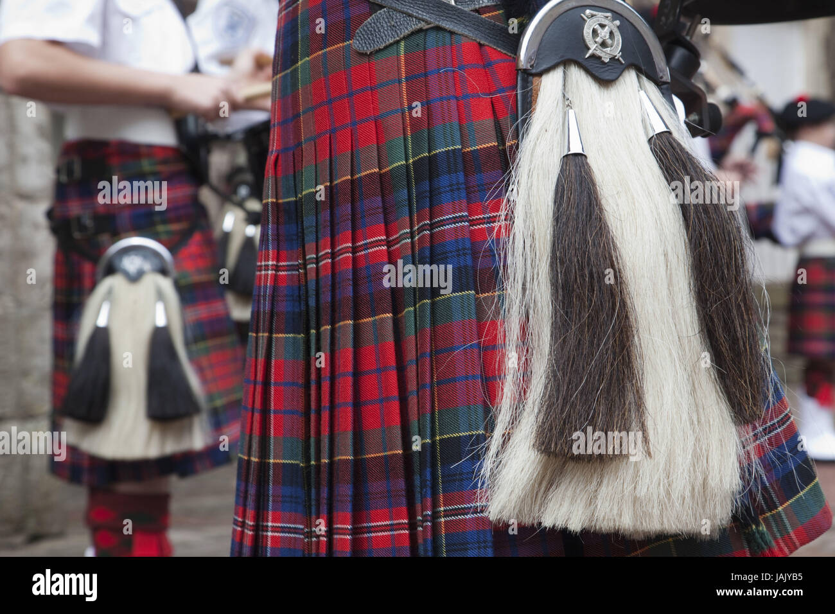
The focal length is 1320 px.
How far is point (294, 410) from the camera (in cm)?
139.7
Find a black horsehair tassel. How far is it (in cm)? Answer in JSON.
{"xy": [587, 321], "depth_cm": 121.1}
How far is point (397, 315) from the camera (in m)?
1.352
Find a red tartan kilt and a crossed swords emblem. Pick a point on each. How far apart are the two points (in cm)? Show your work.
Red tartan kilt: pixel (189, 284), depth ≈ 219.5 cm
Crossed swords emblem: pixel (602, 36), depth ≈ 128.8 cm
Gap in the image plane ≈ 60.1 cm
Depth gap = 219.5 − 128.8 = 90.7 cm
Distance = √(gap in the image plane² + depth gap²) = √(60.1² + 90.7²) = 108.8 cm
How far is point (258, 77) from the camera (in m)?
2.314
